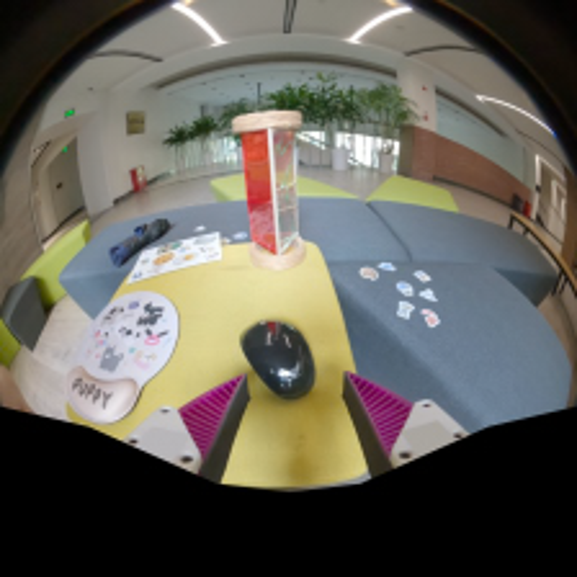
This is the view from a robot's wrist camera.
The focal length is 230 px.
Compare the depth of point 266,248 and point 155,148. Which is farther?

Point 155,148

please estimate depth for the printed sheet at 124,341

9.8 in

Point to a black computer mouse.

279,356

